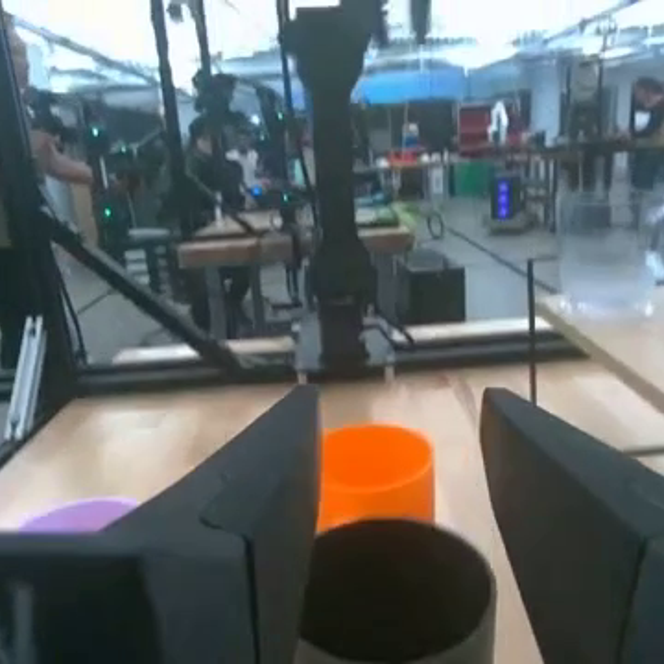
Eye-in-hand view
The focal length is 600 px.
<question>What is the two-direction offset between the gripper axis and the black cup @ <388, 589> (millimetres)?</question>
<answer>Right: 7 millimetres and down: 127 millimetres.</answer>
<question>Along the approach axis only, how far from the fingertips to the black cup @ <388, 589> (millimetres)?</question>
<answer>94 millimetres.</answer>
